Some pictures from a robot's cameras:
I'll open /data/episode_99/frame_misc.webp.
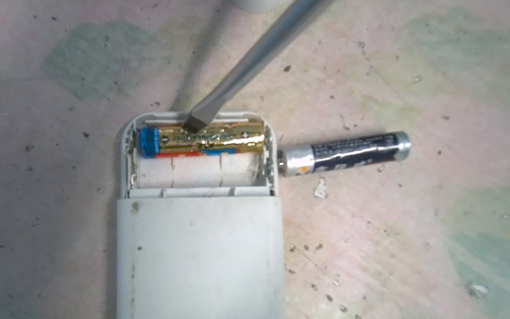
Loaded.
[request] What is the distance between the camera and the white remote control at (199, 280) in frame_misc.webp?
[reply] approximately 3.2 inches
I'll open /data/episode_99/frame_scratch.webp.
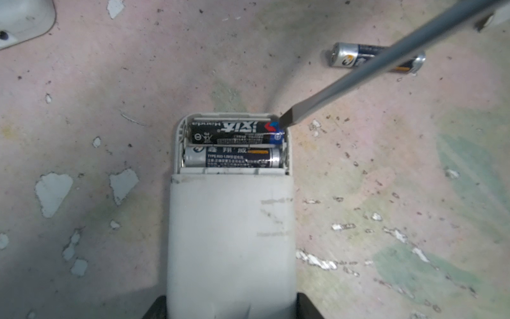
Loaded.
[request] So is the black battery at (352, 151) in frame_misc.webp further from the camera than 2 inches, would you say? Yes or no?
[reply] yes
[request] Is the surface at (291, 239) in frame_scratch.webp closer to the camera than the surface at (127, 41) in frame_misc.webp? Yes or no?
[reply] yes
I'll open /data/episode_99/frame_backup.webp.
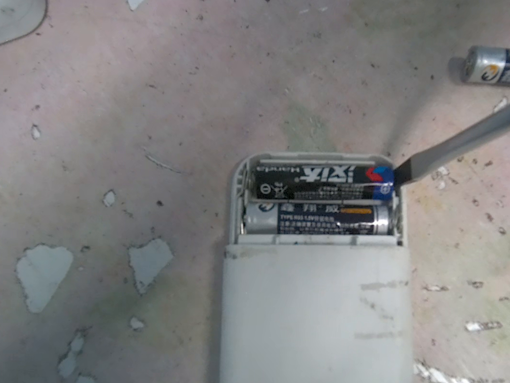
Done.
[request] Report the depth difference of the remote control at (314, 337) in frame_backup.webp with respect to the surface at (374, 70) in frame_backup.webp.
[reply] approximately -1.5 inches
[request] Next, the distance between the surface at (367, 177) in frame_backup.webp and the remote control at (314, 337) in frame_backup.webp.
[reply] approximately 1.8 inches
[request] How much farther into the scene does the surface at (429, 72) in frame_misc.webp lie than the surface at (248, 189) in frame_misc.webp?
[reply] approximately 1.2 inches
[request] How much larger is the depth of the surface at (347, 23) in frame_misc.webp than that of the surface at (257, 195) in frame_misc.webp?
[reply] approximately 1.2 inches
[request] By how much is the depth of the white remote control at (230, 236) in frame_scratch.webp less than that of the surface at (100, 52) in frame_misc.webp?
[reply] 1.0 inches
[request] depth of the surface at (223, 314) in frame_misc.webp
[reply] approximately 3.2 inches
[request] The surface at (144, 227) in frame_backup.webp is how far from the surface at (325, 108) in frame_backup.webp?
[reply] approximately 2.9 inches
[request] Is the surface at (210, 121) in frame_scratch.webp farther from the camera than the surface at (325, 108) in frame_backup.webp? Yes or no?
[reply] no
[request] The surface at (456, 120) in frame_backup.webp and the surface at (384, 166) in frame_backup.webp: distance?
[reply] approximately 1.4 inches
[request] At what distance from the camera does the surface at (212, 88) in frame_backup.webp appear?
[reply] approximately 5.0 inches
